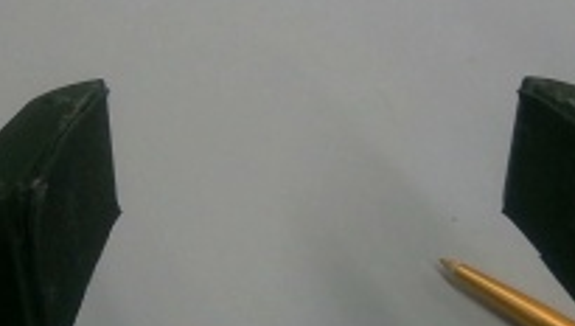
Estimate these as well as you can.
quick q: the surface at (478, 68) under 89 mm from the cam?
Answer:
no
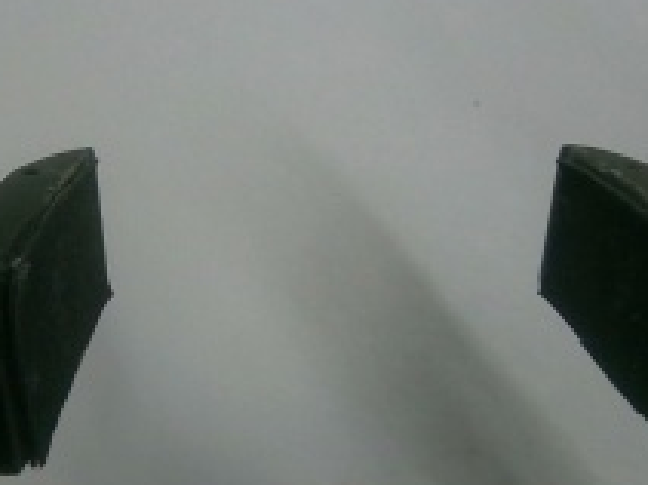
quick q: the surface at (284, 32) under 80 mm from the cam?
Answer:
no
